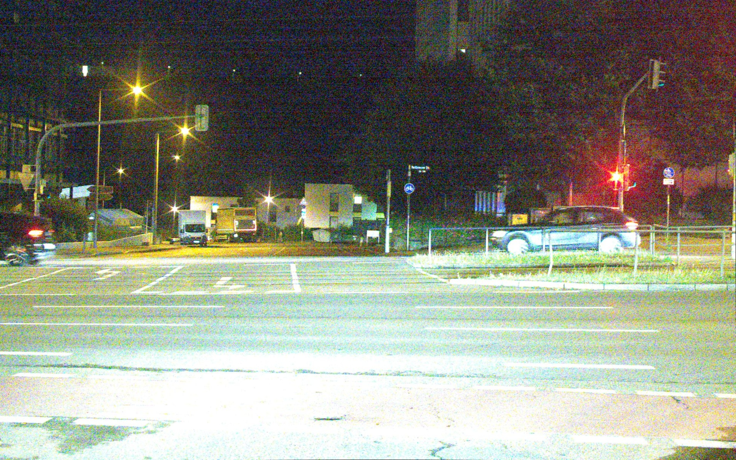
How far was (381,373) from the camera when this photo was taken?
12.6m

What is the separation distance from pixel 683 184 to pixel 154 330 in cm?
3832

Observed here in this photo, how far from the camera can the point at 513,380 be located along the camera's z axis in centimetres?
1239

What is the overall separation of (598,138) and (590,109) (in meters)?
2.74

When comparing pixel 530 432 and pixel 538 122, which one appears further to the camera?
pixel 538 122

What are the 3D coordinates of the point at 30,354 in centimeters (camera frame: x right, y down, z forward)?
(-350, 134, 1372)

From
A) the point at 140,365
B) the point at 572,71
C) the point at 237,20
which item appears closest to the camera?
the point at 140,365

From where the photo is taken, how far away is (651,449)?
8955 mm

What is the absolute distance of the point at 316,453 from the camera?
27.8ft

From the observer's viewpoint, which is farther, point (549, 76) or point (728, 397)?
point (549, 76)

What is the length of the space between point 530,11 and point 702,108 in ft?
40.1

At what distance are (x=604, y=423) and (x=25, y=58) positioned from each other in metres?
61.3

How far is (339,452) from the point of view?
28.0 ft

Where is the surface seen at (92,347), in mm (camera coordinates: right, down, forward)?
(-3017, 1343, 14547)

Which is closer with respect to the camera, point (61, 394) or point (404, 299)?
point (61, 394)

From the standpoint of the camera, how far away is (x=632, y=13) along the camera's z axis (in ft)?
188

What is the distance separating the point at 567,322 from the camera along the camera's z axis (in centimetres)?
1813

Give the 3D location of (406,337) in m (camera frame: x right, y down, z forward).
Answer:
(0.51, 1.36, 16.06)

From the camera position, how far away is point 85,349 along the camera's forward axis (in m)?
14.3

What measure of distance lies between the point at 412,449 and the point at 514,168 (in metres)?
55.2

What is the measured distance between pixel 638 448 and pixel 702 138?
4780 cm

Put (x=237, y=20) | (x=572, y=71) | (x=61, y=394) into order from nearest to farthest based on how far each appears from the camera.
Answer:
(x=61, y=394)
(x=237, y=20)
(x=572, y=71)

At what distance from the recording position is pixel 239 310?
1986cm
